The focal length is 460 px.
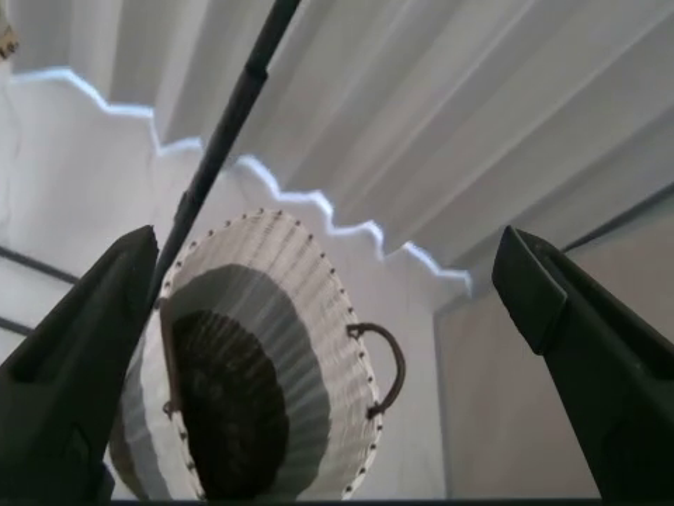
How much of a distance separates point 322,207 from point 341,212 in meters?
0.073

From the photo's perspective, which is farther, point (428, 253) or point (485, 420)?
point (428, 253)

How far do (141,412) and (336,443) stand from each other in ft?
0.992

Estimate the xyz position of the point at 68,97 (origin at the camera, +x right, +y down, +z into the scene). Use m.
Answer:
(-0.735, -0.425, 1.165)

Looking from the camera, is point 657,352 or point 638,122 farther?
point 638,122

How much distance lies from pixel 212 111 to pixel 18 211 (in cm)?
54.0

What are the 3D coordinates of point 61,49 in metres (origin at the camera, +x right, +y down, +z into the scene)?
(-0.733, -0.540, 1.129)

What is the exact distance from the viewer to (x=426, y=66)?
3.479 feet

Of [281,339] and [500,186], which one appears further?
[500,186]

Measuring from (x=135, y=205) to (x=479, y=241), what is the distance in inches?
40.98

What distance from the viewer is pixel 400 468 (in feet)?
3.799

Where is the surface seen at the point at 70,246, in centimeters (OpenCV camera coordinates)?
(-60.9, -1.5, 97.9)

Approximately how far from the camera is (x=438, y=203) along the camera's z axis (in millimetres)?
1331

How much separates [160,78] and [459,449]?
49.86 inches

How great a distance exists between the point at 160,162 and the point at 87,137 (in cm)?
19.6

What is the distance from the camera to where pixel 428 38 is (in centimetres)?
101.3

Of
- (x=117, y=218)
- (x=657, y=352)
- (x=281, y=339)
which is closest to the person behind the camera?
(x=657, y=352)

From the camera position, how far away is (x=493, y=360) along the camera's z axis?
1.270m

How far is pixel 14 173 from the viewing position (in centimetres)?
98.9

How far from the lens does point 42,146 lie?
3.473ft

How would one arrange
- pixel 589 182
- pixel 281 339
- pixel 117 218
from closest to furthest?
pixel 281 339 → pixel 117 218 → pixel 589 182

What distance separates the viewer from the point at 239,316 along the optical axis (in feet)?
3.078

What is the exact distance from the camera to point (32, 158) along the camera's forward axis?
1.031 metres
